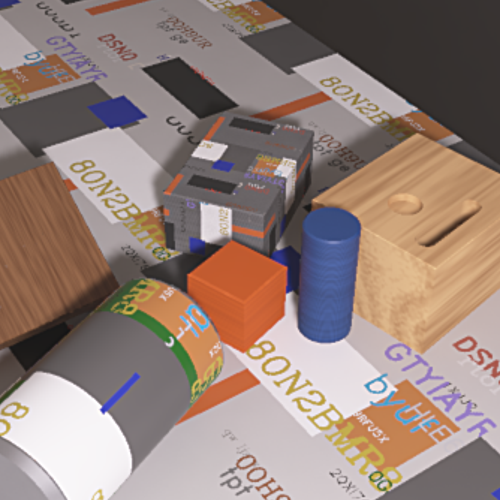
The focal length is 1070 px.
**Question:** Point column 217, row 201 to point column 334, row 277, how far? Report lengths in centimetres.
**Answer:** 9.5

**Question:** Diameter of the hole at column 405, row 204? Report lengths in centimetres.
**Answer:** 1.9

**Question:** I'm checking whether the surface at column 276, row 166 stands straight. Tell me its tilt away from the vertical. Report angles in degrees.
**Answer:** 90

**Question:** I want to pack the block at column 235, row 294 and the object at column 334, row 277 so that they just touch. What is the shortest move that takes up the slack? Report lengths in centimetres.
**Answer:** 0.7

